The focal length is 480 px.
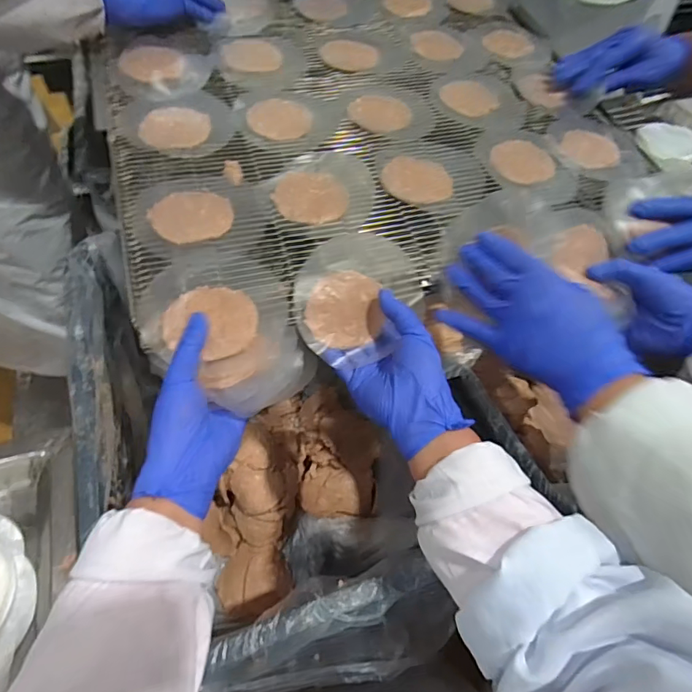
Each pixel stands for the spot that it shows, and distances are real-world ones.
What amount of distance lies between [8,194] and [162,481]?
2.082ft

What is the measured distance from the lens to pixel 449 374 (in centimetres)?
52.4

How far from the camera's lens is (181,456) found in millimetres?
335

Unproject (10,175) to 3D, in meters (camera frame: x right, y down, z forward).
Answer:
(-0.496, -0.251, 0.707)

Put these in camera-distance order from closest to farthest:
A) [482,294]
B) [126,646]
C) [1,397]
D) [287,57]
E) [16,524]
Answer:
[126,646] < [482,294] < [16,524] < [287,57] < [1,397]

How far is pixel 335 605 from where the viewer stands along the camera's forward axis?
0.388m

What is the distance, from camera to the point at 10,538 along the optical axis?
472 mm

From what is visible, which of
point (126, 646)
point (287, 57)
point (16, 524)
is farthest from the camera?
point (287, 57)

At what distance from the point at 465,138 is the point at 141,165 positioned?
1.188ft

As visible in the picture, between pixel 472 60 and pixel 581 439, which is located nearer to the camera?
pixel 581 439

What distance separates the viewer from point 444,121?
1.894 ft

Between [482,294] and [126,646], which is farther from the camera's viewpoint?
[482,294]

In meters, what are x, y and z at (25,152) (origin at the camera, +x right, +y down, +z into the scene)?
(-0.485, -0.293, 0.725)

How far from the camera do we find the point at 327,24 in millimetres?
666

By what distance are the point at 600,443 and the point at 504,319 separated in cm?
11.7

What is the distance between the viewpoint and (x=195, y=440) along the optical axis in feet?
1.137

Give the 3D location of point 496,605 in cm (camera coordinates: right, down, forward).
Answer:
(9.1, 15.8, 29.1)

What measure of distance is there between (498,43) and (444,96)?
158mm

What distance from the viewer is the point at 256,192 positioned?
0.479 meters

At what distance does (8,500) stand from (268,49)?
60.5 centimetres

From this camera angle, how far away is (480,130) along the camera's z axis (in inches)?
22.40

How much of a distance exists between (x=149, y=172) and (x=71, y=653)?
41.6 cm

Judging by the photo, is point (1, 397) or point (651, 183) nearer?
point (651, 183)
